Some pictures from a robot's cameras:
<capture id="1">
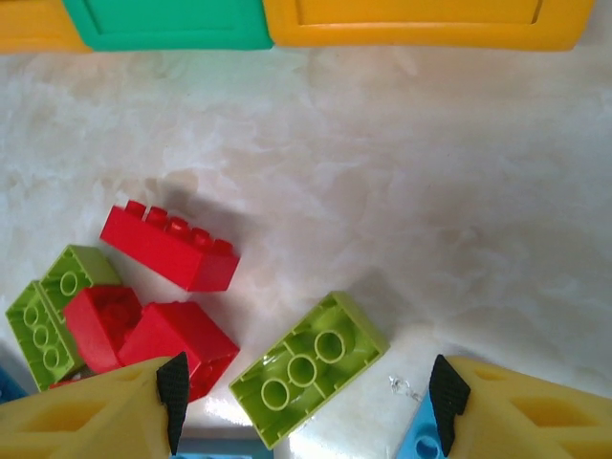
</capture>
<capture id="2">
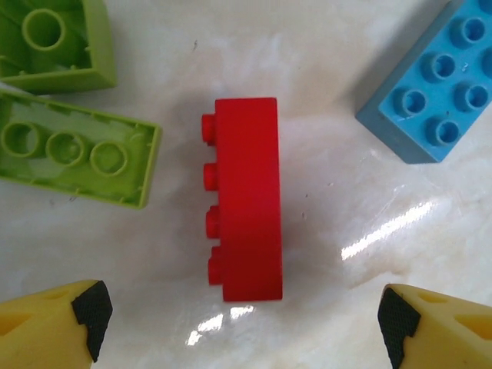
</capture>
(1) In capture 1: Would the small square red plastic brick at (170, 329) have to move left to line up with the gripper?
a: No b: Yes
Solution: a
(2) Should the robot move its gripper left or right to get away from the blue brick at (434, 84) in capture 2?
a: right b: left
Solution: b
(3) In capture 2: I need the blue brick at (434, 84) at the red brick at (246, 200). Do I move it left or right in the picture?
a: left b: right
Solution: a
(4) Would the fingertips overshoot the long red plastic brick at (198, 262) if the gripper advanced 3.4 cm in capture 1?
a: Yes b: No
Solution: b
